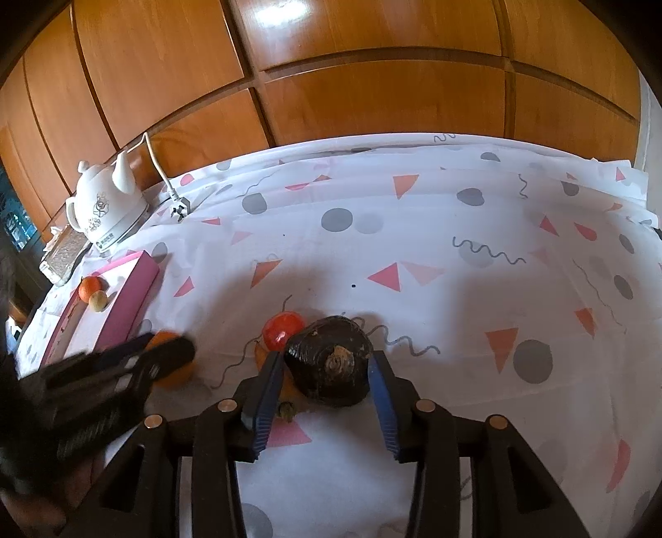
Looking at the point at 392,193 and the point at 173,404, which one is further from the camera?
the point at 392,193

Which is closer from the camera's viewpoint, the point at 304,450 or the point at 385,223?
the point at 304,450

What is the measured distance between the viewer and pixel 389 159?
0.947 feet

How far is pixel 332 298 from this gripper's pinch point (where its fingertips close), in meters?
0.06

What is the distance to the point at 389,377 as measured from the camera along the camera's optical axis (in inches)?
3.73

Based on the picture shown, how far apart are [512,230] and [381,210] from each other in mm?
129

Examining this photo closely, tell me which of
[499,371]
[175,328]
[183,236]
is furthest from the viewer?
[183,236]

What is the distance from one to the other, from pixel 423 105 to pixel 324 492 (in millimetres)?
429

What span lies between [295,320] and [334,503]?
10.5cm

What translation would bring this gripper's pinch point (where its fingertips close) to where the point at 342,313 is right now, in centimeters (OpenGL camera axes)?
(1.1, 2.0, -4.1)

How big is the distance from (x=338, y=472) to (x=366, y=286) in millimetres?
124

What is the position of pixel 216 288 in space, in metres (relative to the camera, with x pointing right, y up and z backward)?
(-0.095, 0.001, -0.210)

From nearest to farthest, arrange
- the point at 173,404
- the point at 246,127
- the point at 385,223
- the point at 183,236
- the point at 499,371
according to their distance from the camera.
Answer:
the point at 499,371 → the point at 173,404 → the point at 385,223 → the point at 183,236 → the point at 246,127

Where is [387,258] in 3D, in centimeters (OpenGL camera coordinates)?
(4.9, 2.4, -19.6)

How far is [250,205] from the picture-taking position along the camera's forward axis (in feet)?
0.89

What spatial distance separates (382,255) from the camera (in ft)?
0.65

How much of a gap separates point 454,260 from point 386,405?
0.14 metres

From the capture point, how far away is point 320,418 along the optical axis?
0.407ft

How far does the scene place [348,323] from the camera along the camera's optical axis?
134 millimetres

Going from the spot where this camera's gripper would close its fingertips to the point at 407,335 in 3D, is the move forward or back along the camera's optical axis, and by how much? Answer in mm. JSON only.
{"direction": "forward", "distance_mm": 20}

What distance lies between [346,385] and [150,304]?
0.21 metres

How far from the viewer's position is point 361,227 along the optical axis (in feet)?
0.73

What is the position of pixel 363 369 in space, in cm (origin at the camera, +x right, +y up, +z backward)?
(1.9, -4.0, -12.1)

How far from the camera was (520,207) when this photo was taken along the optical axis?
0.19 m

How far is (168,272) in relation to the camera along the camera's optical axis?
0.24m

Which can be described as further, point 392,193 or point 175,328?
point 392,193

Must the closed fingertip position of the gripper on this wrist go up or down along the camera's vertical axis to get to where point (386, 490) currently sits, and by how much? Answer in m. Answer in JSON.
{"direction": "down", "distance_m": 0.060}
